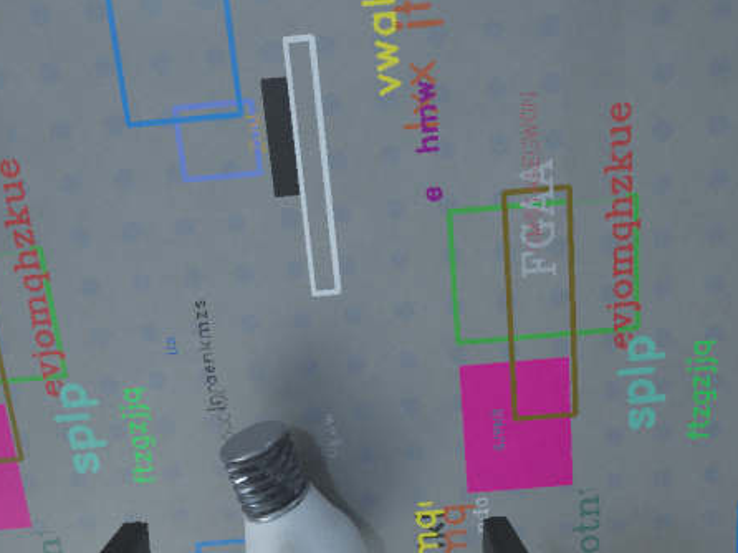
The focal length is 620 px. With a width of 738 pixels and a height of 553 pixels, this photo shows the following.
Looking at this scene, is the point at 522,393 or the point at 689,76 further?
the point at 522,393

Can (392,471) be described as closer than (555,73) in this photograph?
No

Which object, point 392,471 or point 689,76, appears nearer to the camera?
point 689,76

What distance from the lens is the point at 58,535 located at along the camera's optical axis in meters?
0.260

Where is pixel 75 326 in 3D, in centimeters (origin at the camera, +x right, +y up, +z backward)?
(-11.3, -1.9, -24.0)

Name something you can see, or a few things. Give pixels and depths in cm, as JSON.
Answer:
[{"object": "bulb", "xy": [287, 512], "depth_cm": 21.8}]

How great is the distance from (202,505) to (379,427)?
0.080 m

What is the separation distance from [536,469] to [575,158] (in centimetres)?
12.4

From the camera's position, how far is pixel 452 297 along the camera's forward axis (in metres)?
0.235

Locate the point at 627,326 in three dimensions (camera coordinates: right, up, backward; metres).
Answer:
(0.099, -0.019, -0.236)

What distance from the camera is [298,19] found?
214 mm

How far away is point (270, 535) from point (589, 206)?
0.536 ft

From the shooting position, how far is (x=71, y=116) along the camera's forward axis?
0.222 meters

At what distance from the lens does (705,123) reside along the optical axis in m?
0.219

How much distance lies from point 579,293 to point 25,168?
8.30 inches

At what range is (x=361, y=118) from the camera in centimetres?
22.1

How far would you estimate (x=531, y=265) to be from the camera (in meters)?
0.232

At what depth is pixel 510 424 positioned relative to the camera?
0.807 ft
